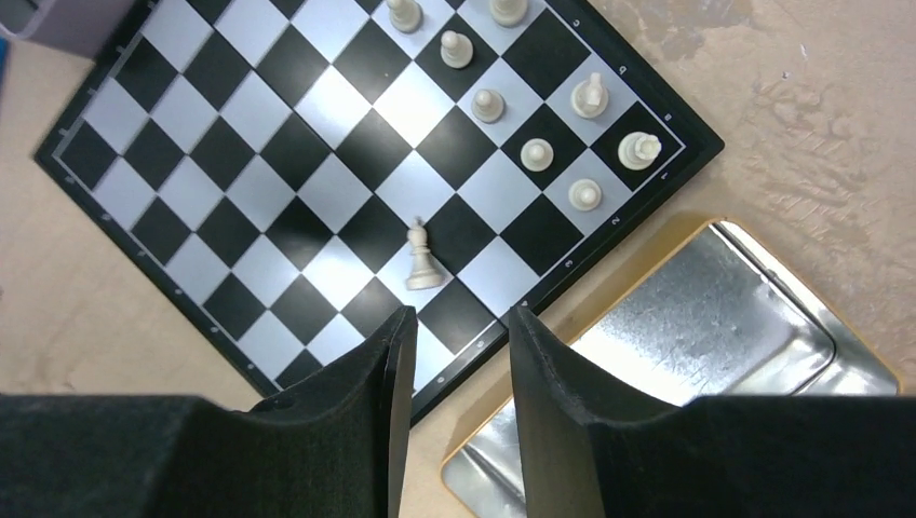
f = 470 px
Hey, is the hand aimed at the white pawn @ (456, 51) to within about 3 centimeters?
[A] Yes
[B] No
[A]
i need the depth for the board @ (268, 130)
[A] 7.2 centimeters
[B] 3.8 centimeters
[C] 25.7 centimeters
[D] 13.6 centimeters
[C]
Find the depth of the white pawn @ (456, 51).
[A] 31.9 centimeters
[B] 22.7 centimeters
[B]
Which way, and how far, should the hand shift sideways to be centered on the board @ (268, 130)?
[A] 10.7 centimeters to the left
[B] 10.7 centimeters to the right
[A]
